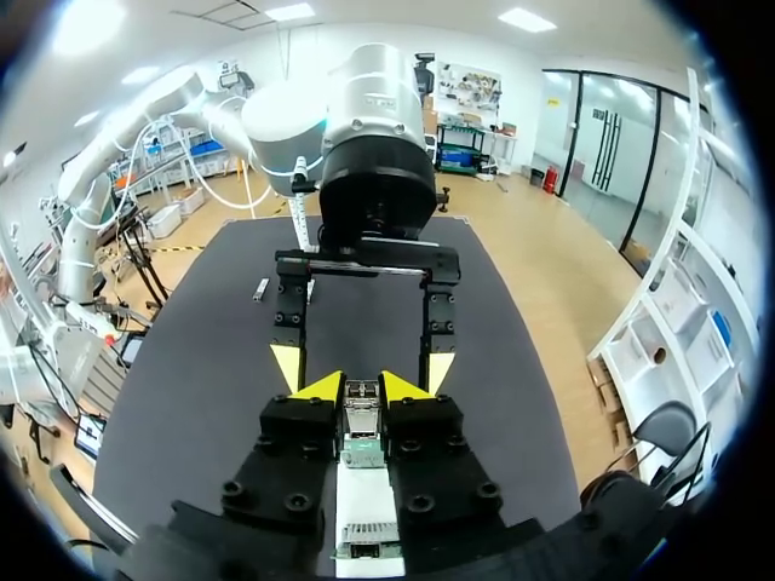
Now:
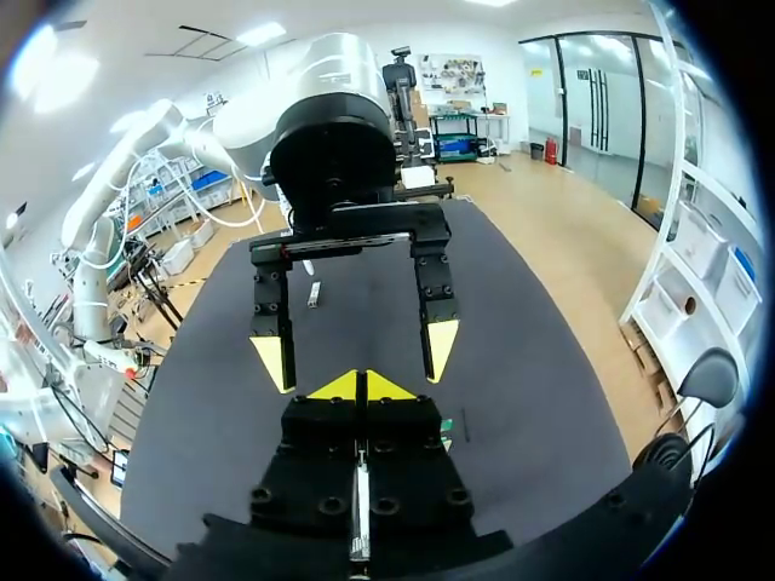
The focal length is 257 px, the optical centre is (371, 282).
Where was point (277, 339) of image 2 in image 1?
[297, 350]
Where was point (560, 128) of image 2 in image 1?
[564, 160]
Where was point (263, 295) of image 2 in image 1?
[286, 306]
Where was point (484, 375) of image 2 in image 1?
[459, 393]
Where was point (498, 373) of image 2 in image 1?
[471, 392]
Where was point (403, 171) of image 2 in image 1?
hidden
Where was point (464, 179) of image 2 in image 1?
[460, 192]
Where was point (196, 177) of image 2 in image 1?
[196, 143]
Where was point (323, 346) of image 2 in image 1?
[312, 344]
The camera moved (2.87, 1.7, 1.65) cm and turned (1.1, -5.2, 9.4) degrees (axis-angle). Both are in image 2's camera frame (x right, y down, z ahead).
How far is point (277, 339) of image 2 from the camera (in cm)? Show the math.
Match in image 1: (297, 350)
Lens distortion: small
Corrected for the turn = (297, 350) rotated by (-1.1, 5.2, -9.4) degrees = (333, 363)
Shift in x = 333 - 277 = 56 px
Pixels from centre = 333 - 371 = -38 px
Depth = (focal length * move right - pixels from centre * move ahead) / shift = (257 * 2.87 - (-38) * 1.65) / 56 = (737.59 - (-62.7)) / 56 = 800.29 / 56 = 14.3 cm
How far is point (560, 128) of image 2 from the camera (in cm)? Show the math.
Match in image 1: (564, 160)
Lens distortion: too large to triangulate
Estimated depth ≈ 266.7 cm
